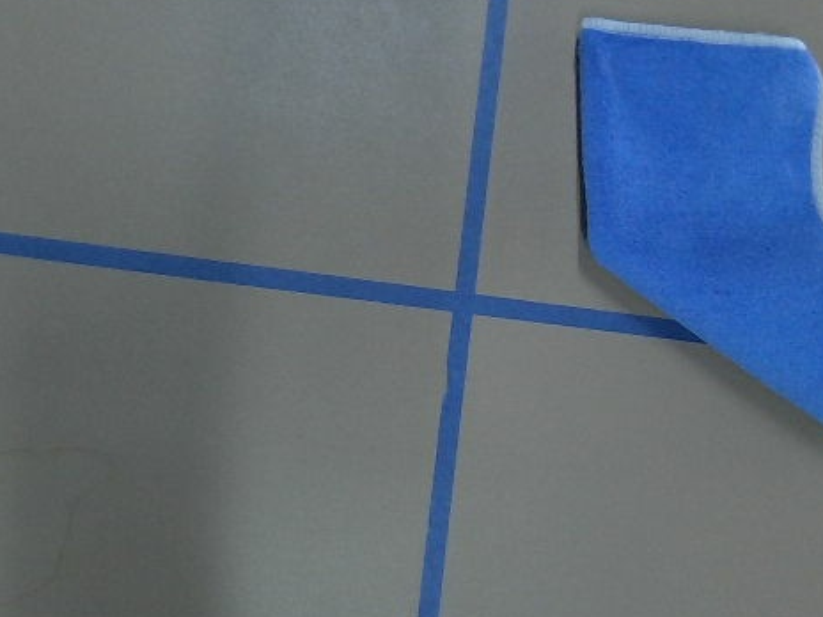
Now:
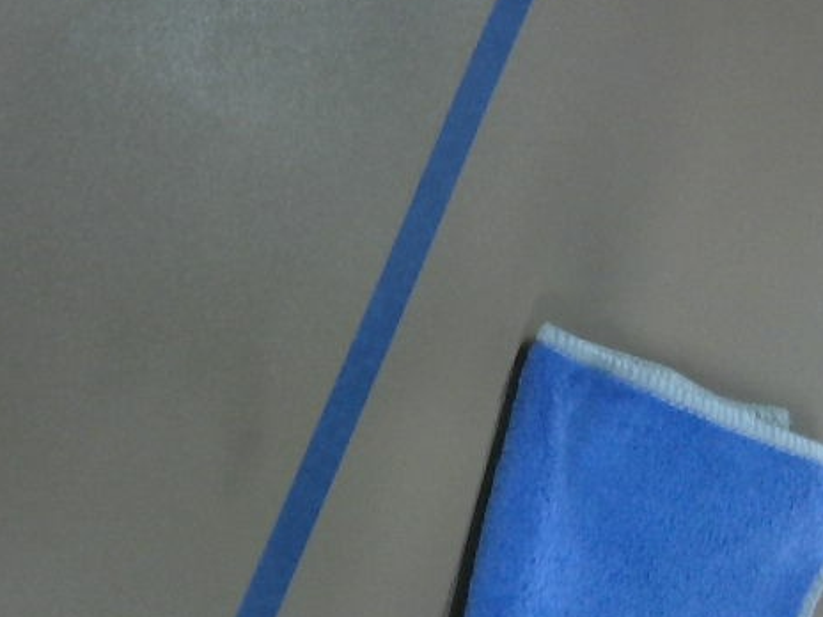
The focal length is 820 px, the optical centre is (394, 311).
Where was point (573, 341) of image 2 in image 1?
[601, 21]
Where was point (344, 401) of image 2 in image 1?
[484, 88]
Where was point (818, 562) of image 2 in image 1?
[811, 113]
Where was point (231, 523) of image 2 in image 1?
[445, 160]
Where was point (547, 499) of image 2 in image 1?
[612, 109]
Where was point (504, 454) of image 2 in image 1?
[580, 93]
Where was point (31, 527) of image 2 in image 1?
[354, 178]
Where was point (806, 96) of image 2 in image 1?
out of view
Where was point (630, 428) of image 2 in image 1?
[651, 59]
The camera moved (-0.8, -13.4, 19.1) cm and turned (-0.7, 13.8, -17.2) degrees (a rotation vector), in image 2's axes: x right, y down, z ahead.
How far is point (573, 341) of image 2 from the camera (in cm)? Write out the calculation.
In image 1: (601, 21)
Lens distortion: small
With the camera's turn undone = (601, 21) rotated by (0.7, -13.8, 17.2) degrees = (477, 65)
Shift in y = 65 − 341 = -276 px
Pixels from centre = 65 − 311 = -246 px
Depth = (focal length × move down − pixels from centre × move ahead) ÷ shift = (820 × (-13.4) − (-246) × 19.1) ÷ (-276) = (-10988 − (-4698.6)) ÷ (-276) = -6289.4 ÷ (-276) = 22.8 cm
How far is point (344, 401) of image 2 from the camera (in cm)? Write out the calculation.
In image 1: (484, 88)
Lens distortion: small
With the camera's turn undone = (484, 88) rotated by (0.7, -13.8, 17.2) degrees = (352, 86)
Shift in y = 86 − 401 = -315 px
Pixels from centre = 86 − 311 = -225 px
Depth = (focal length × move down − pixels from centre × move ahead) ÷ shift = (820 × (-13.4) − (-225) × 19.1) ÷ (-315) = (-10988 − (-4297.5)) ÷ (-315) = -6690.5 ÷ (-315) = 21.2 cm
